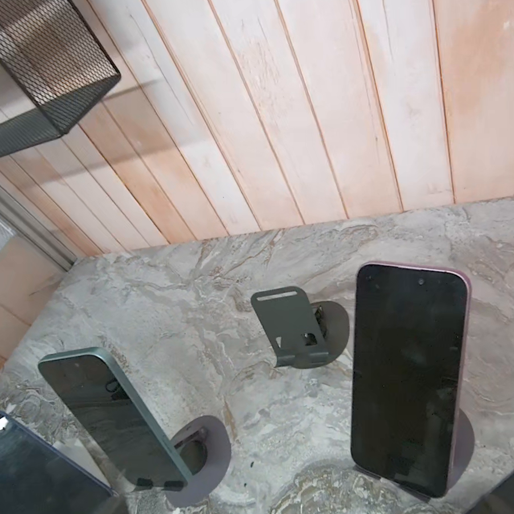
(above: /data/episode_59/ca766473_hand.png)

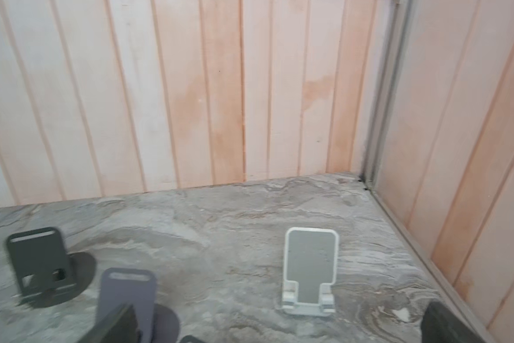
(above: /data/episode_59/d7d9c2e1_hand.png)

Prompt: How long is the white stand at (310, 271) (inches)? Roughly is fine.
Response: Best guess, 4 in.

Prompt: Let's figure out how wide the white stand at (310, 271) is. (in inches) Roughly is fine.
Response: Probably around 3 in.

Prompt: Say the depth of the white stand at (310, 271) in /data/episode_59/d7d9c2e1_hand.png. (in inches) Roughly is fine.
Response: Around 15 in.

